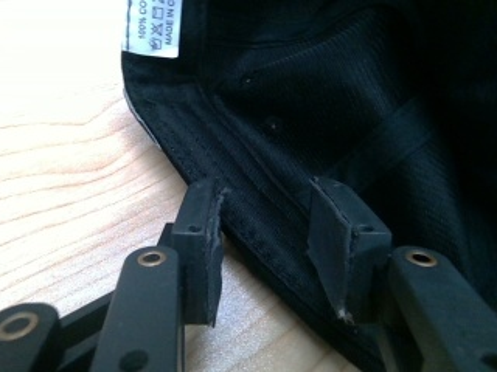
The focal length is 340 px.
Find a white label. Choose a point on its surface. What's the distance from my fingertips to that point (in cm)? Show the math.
Where the fingertips would meet: pixel (258, 208), depth ≈ 11.4 cm
White label: pixel (151, 39), depth ≈ 11.8 cm
Ahead = object depth - fingertip depth = 11.8 - 11.4 = 0.4 cm
Right of the fingertips ≈ -3.7 cm
Down from the fingertips ≈ -5.9 cm
Distance = sqrt(ahead^2 + right^2 + down^2) = sqrt(0.4^2 + (-3.7)^2 + (-5.9)^2) = 7.0 cm
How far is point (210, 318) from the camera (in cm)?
7.5
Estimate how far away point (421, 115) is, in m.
0.104
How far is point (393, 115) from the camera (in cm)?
10.3
